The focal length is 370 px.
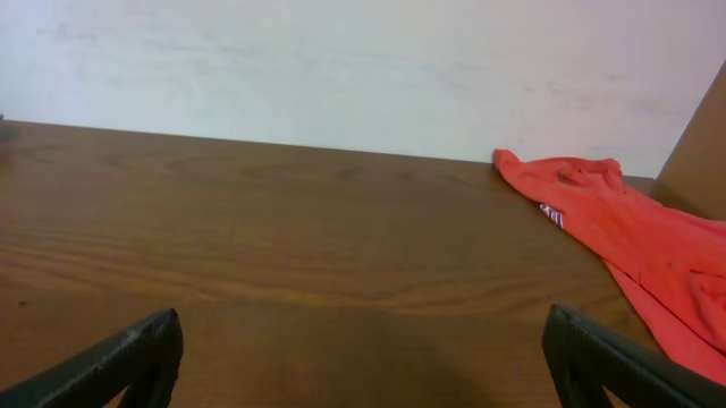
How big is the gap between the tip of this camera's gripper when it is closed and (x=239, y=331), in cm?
22.8

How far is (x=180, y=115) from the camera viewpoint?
1.903 feet

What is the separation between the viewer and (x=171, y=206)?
0.43 metres

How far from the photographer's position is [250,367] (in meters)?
0.27

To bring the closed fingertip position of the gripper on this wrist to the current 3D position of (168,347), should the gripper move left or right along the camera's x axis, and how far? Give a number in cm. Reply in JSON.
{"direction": "left", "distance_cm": 4.7}

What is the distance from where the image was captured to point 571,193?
21.28 inches

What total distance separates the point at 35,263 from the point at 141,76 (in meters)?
0.33

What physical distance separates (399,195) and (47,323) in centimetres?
38.6

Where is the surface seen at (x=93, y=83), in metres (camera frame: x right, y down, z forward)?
(-0.405, -0.181, 0.554)

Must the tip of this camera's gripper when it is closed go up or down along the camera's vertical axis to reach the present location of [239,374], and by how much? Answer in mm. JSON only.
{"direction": "down", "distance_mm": 88}

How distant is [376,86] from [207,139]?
0.29 metres

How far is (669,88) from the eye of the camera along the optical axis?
0.57 m

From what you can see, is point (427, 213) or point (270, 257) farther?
point (427, 213)

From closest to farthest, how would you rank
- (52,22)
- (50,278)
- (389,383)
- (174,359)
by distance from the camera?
(174,359) → (389,383) → (50,278) → (52,22)

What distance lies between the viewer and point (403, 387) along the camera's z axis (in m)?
0.27

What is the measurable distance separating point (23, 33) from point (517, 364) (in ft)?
2.44

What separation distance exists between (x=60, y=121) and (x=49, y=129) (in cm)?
2.4

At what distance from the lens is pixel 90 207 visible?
409 millimetres

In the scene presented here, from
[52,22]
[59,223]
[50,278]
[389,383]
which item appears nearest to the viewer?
[389,383]

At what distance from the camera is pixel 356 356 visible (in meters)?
0.28

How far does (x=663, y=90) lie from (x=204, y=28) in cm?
70.1

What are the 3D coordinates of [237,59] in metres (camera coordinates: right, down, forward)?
(-0.178, -0.209, 0.535)

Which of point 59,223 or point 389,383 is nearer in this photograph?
point 389,383

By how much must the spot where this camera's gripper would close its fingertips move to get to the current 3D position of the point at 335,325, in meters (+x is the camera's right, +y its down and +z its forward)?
(-0.020, 0.068, 0.211)

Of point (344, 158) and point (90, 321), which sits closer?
point (90, 321)

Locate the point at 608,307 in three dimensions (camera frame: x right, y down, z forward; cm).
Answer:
(24.4, 10.3, 35.8)

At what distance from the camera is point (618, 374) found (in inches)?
2.62
